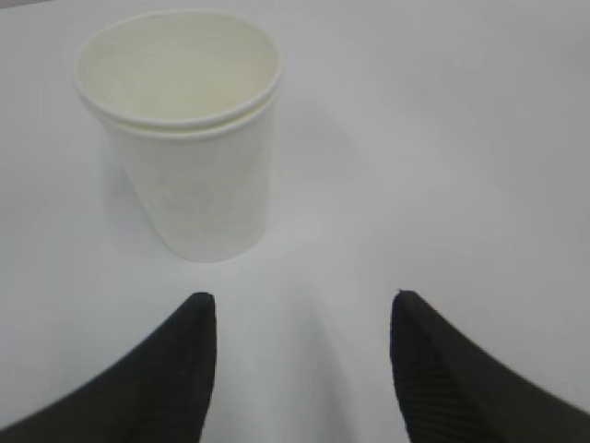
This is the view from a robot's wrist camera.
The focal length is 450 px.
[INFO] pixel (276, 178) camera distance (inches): 10
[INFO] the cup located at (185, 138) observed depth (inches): 6
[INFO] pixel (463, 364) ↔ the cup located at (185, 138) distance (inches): 4
